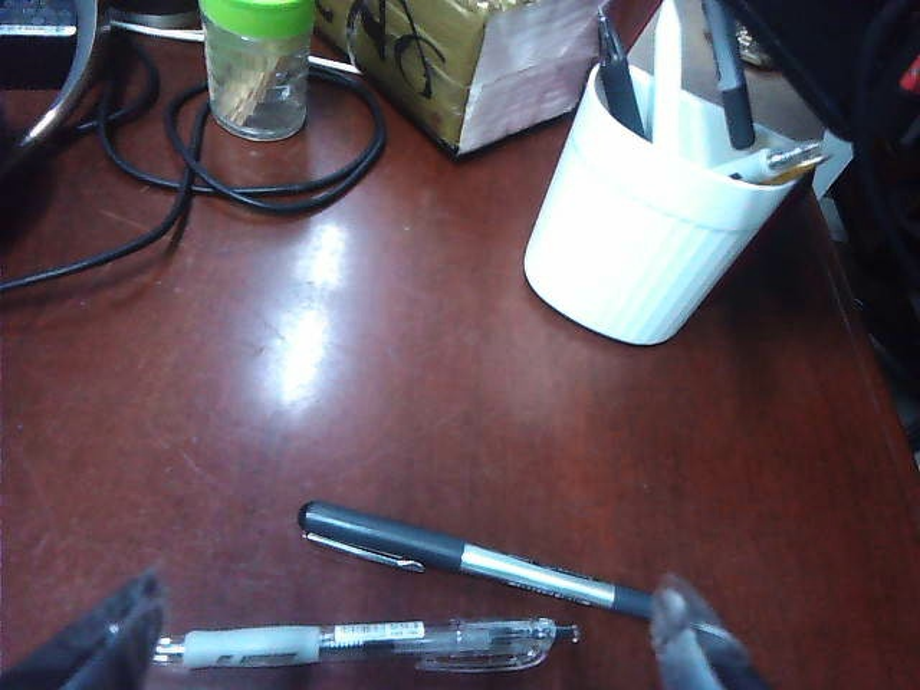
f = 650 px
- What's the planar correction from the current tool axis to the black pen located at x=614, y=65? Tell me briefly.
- Shift 2 in to the right and 2 in up.
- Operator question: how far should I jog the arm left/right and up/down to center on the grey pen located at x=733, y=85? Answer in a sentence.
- In the wrist camera view, aligning the jaws with the grey pen located at x=733, y=85 takes a move of 4 in to the right and 2 in up.
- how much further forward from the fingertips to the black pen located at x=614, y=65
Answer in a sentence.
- Projected onto the approach axis, the distance from the fingertips to the black pen located at x=614, y=65 comes to 8 in.
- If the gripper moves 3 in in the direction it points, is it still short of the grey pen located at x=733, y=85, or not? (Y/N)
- Y
